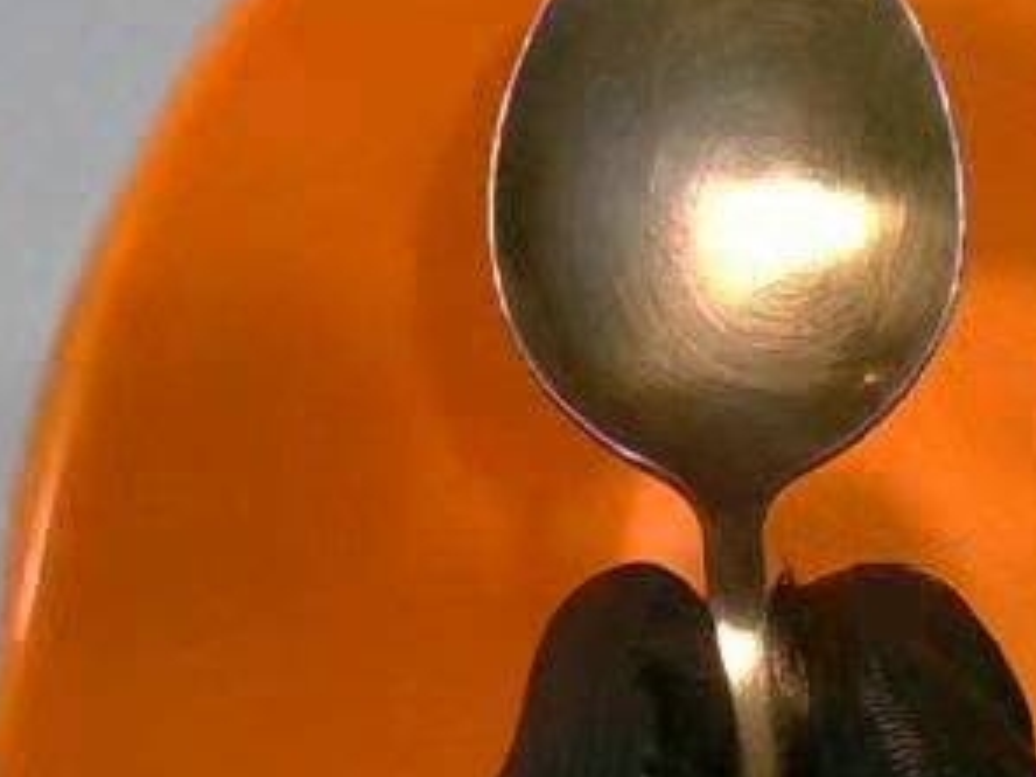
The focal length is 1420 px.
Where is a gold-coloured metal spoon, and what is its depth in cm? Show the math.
Position in the image: (722, 152)
Opposite edges: (498, 290), (886, 409)
Size in pixels = sqrt((886 - 498)^2 + (409 - 290)^2) = 406 px
Real size ≈ 3.4 cm
Distance from the camera = focal length * real size / size in pixels = 1420 * 3.4 / 406 = 11.9 cm
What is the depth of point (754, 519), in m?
0.119
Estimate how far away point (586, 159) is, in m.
0.118
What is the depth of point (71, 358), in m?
0.124
